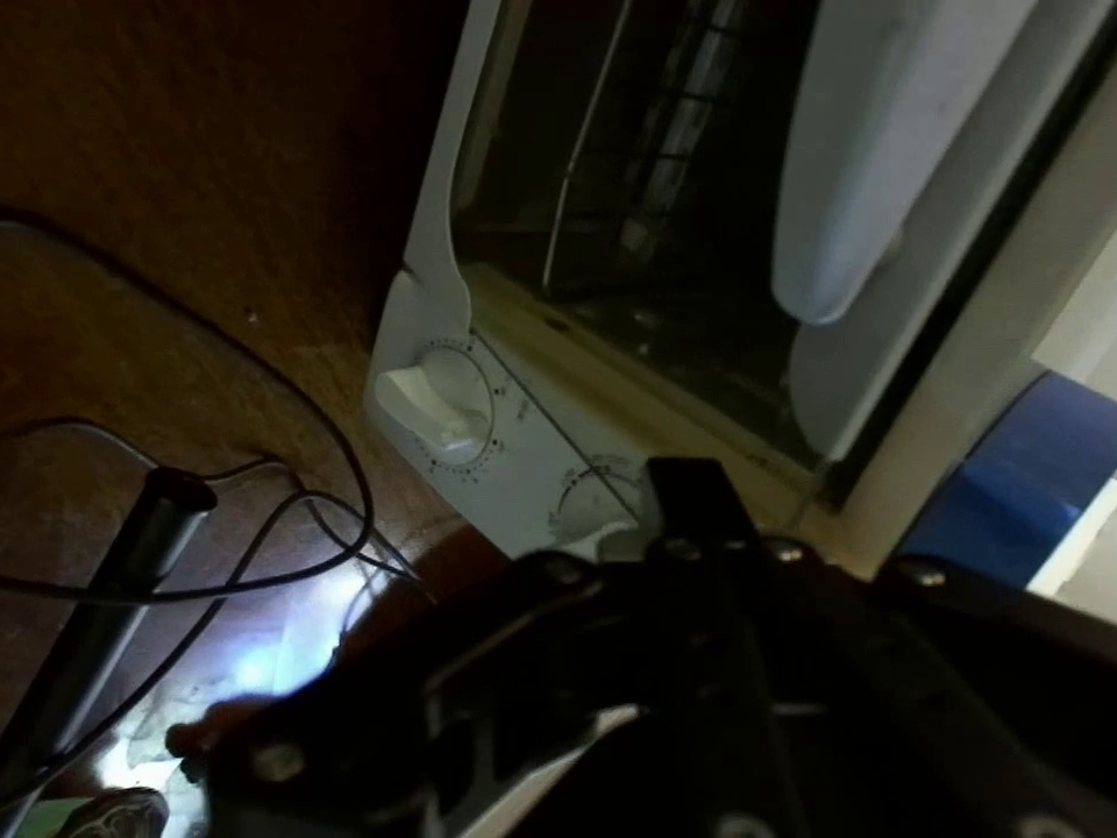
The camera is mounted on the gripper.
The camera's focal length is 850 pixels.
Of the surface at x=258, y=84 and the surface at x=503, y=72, the surface at x=258, y=84 is lower.
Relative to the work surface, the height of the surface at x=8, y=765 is 4.8 centimeters.
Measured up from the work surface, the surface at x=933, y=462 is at 19.7 centimeters.
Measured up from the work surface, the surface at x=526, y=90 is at 3.3 centimeters.
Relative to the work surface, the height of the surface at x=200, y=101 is 0.0 centimeters.
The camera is 22.3 centimeters above the work surface.
